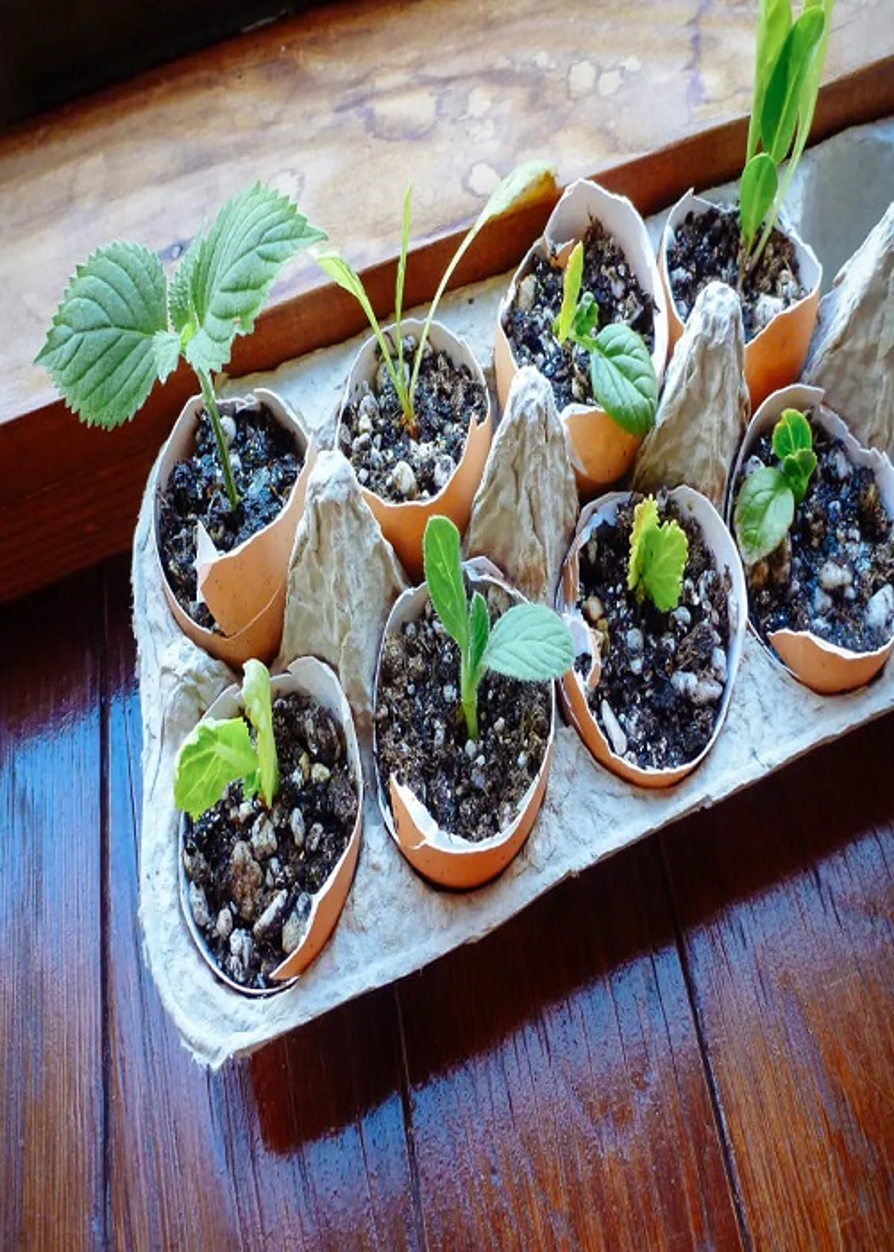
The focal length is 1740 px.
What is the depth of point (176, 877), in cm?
27.6
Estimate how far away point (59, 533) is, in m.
0.332
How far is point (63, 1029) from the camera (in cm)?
30.2
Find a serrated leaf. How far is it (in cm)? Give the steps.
Position in the image: (240, 269)
Opposite edges: (192, 363), (279, 194)
Size in the image = √((279 − 192)² + (363 − 194)²) = 190 px
True size ≈ 2.8 cm
Distance = focal length × true size / size in the image = 1740 × 2.8 / 190 = 25.6 cm
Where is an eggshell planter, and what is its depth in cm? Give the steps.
Position in the image: (344, 868)
Opposite edges: (276, 993), (312, 657)
Size in the image = √((312 − 276)² + (993 − 657)²) = 338 px
True size ≈ 5.3 cm
Distance = focal length × true size / size in the image = 1740 × 5.3 / 338 = 27.3 cm
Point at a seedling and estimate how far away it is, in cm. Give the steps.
Position in the image: (176, 315)
Opposite edges: (65, 394), (297, 211)
Size in the image = √((297 − 65)² + (394 − 211)²) = 295 px
True size ≈ 4.4 cm
Distance = focal length × true size / size in the image = 1740 × 4.4 / 295 = 26.0 cm
